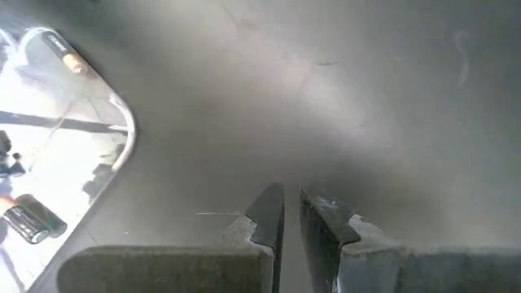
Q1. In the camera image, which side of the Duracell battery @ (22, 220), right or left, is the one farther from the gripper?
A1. left

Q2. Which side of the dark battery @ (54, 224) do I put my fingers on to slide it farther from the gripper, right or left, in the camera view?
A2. right

